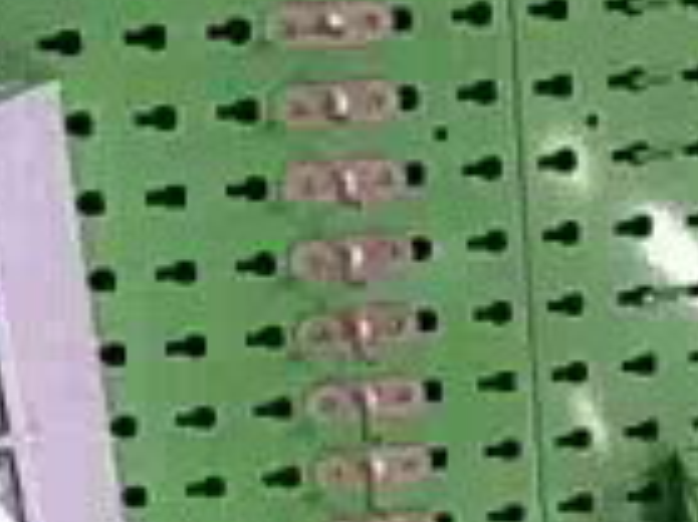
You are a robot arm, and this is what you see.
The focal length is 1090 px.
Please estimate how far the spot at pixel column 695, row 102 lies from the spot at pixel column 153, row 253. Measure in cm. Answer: Around 36.0 cm.
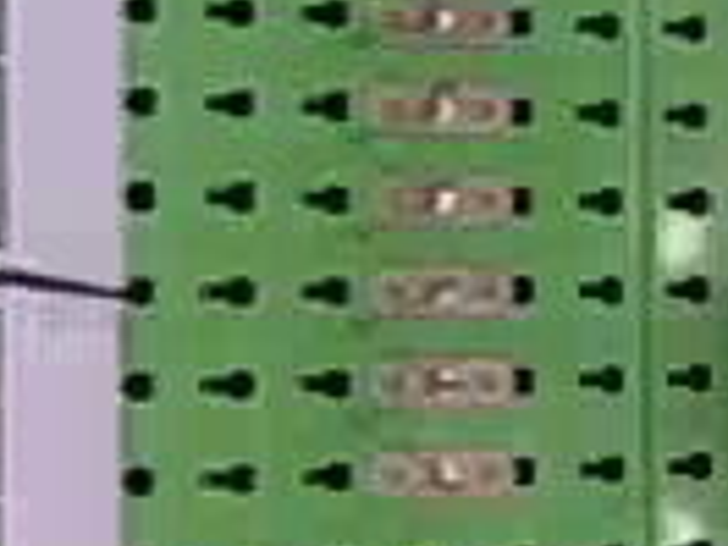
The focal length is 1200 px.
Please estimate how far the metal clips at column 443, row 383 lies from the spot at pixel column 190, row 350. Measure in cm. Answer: Around 13.3 cm.
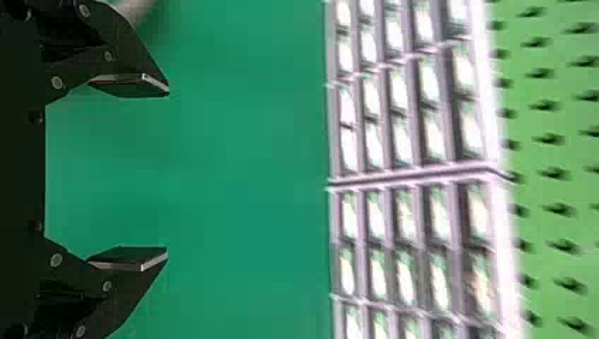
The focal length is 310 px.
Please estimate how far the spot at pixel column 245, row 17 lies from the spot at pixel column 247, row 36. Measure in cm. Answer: Around 2.5 cm.
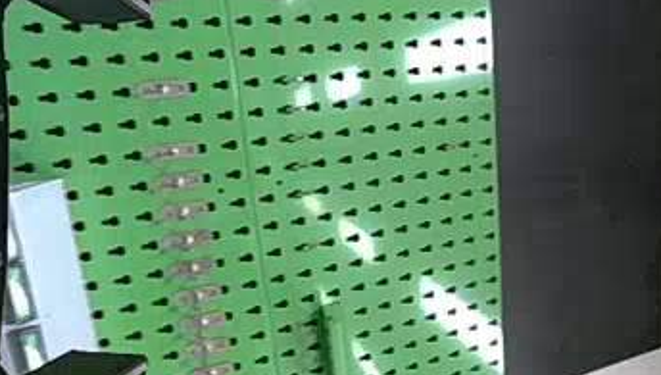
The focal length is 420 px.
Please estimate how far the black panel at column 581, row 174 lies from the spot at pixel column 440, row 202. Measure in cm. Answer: Around 42.2 cm.
